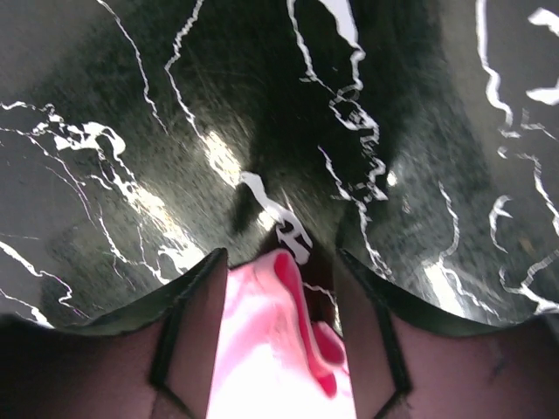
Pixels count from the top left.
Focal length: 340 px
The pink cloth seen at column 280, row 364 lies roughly 5cm from the fingertips.
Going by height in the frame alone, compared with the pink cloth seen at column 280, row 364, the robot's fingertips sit higher.
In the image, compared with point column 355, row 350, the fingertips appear higher.
